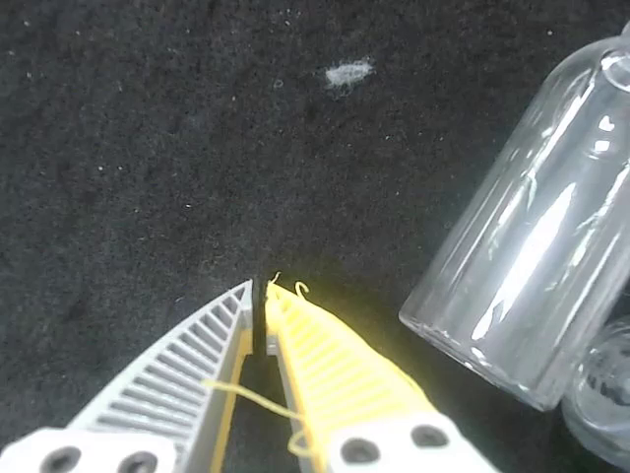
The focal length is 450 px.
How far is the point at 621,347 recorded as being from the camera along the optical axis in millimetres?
133

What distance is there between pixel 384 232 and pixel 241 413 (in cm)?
6.9

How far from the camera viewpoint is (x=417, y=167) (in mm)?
139

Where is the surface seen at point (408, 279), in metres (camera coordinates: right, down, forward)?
(0.032, 0.015, 0.137)

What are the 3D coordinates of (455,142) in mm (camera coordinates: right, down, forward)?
(48, -28, 140)

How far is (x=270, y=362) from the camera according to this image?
0.132 metres

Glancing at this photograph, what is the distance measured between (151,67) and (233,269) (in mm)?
65

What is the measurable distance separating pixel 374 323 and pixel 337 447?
0.068 meters

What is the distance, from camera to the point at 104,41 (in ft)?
0.437

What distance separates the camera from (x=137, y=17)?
0.134 m

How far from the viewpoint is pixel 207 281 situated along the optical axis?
133 millimetres

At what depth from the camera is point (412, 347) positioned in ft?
0.447

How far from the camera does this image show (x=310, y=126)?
0.136m

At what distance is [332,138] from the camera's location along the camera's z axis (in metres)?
0.136

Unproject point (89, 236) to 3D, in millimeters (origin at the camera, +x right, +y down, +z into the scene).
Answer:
(-62, 2, 131)

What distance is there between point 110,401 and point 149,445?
1.8cm

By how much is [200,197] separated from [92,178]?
0.104 feet
